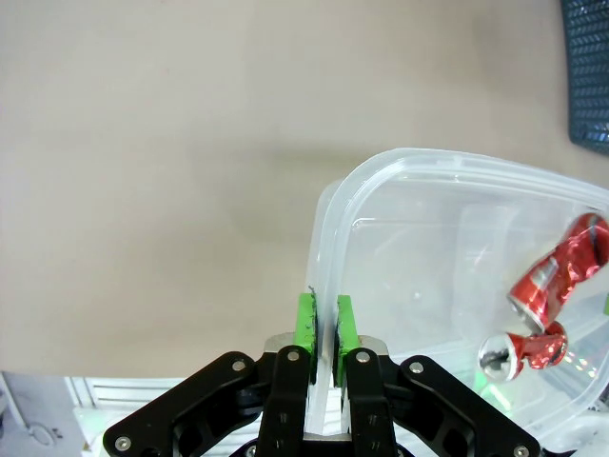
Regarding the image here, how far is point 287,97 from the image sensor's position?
1.064 feet

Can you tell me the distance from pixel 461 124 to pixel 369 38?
147 mm

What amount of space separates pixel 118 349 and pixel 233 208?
0.22 metres

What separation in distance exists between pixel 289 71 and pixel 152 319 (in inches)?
11.74

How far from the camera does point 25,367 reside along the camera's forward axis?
32.5cm

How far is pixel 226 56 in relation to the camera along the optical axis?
0.996 feet

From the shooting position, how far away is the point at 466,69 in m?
0.35

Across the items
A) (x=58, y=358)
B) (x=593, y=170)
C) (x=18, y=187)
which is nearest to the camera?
(x=18, y=187)

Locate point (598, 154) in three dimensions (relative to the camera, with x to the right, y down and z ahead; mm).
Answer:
(511, -137, 431)

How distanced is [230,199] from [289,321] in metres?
0.15

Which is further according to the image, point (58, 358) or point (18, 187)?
point (58, 358)

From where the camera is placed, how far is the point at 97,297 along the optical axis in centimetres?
32.9

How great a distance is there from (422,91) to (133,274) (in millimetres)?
372

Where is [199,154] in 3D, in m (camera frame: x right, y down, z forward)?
(-0.102, -0.077, 0.320)

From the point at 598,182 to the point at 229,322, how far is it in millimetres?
633

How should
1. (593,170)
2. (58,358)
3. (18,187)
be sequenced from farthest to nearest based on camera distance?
(593,170)
(58,358)
(18,187)

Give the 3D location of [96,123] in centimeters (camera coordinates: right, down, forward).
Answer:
(-20.9, -11.1, 29.1)

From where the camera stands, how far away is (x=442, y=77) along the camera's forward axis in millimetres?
349

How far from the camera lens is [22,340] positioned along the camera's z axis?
0.32 m

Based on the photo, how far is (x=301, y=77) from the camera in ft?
1.06

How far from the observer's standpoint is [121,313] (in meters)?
0.34

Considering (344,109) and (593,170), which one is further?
(593,170)

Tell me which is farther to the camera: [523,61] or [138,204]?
[523,61]
